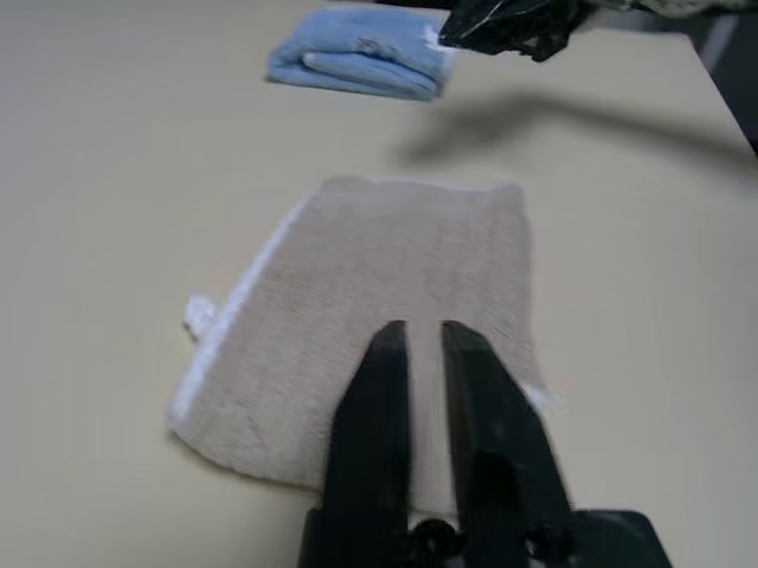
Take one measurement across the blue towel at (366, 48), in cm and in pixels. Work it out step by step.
Real span ≈ 15.7 cm
Edges: (288, 39), (449, 59)
Span in pixels = √((449 - 288)² + (59 - 39)²) = 162 px
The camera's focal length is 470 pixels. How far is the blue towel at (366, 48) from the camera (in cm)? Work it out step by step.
Depth = focal length × real span / span in pixels = 470 × 15.7 / 162 = 45.5 cm
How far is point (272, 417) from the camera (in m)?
0.185
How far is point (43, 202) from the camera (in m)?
0.304
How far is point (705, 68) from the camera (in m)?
0.521
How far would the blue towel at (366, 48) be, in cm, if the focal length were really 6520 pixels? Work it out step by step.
Depth = focal length × real span / span in pixels = 6520 × 15.7 / 162 = 631.9 cm
